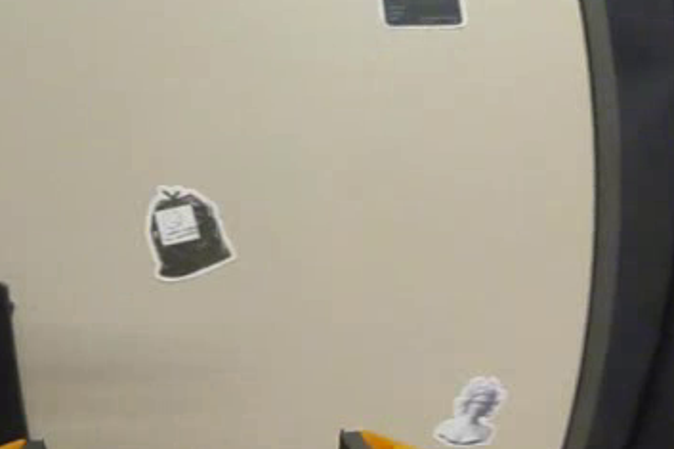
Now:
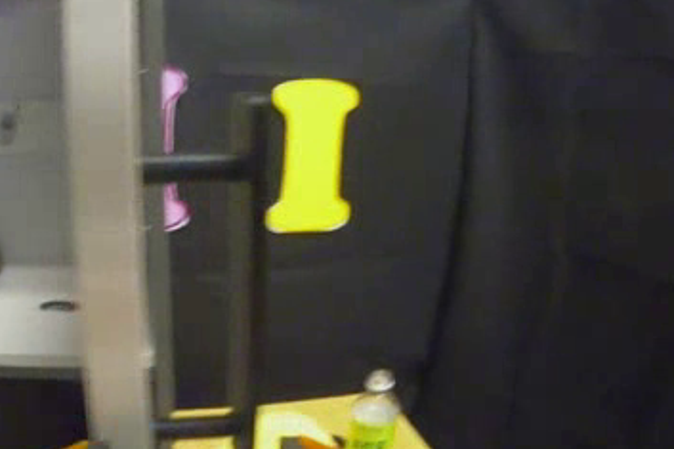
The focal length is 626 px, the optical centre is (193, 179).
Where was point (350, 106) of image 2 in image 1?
hidden
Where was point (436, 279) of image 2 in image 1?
[647, 379]
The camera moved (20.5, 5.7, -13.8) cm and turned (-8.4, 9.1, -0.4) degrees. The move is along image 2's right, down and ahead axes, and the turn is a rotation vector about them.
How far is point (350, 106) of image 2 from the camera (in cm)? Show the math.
In image 1: hidden, so can't triangulate
Estimated depth ≈ 115.4 cm
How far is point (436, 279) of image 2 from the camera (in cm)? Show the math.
In image 1: (647, 379)
Lens distortion: too large to triangulate
Estimated depth ≈ 125.5 cm
